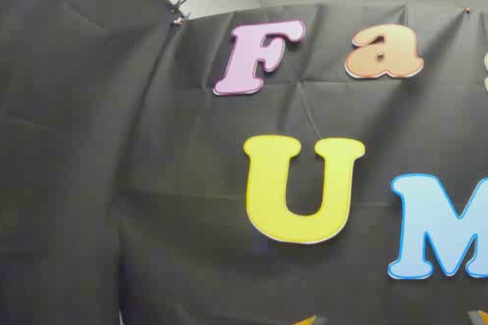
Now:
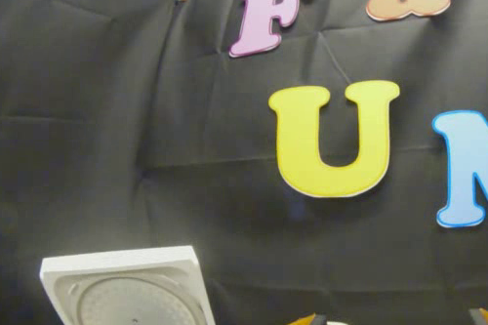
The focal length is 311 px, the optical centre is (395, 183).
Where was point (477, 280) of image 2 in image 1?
out of view
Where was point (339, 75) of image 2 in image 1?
[311, 128]
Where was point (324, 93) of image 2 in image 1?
[295, 144]
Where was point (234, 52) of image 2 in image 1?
[218, 90]
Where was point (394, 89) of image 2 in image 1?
[360, 148]
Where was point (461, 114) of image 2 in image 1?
[419, 177]
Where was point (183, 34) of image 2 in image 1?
[173, 62]
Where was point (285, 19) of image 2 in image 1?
[269, 63]
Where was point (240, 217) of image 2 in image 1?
[206, 249]
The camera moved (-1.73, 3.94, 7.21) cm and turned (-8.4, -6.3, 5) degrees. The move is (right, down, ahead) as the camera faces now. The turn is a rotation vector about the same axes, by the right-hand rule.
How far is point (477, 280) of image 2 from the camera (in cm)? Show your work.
Match in image 1: out of view, so can't triangulate
Estimated depth ≈ 75.8 cm
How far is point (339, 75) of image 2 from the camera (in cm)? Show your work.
Match in image 1: (311, 128)
Lens distortion: too large to triangulate
Estimated depth ≈ 78.9 cm
